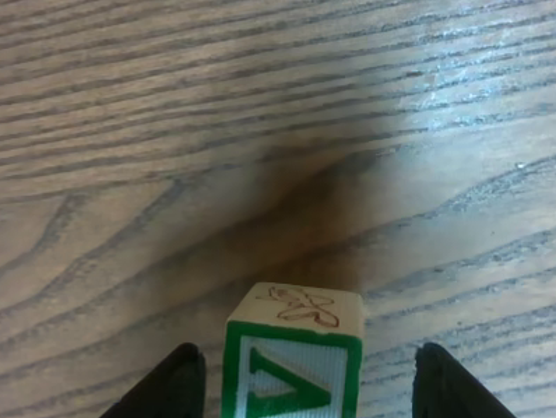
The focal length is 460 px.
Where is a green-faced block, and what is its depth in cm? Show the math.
Location: (292, 358)
Endpoints: (224, 363), (357, 377)
Size in the image = √((357 − 224)² + (377 − 363)²) = 134 px
Real size ≈ 2.9 cm
Distance from the camera = focal length × real size ÷ size in the image = 460 × 2.9 ÷ 134 = 10.0 cm
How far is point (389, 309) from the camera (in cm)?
12.2
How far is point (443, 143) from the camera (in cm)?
11.5
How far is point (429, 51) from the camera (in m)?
0.113
